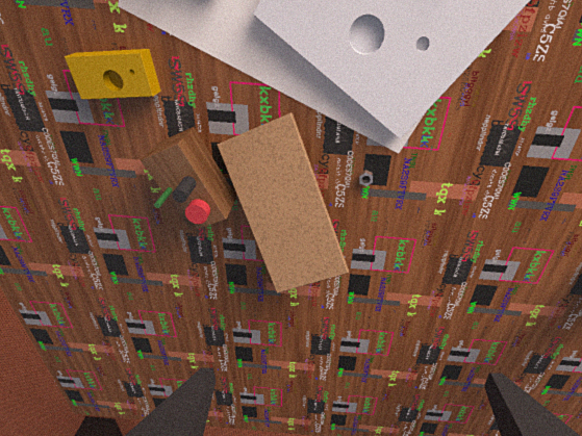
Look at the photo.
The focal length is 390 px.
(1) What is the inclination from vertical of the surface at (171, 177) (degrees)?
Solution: roughly 90°
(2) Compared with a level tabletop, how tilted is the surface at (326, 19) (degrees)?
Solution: roughly 0°
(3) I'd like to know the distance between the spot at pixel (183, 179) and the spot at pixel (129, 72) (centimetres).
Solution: roughly 9.7 cm
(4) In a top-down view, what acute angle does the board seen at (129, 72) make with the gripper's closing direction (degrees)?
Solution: roughly 4°
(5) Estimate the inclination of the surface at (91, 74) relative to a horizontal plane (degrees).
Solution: roughly 0°
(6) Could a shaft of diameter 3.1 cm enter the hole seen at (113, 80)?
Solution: nope
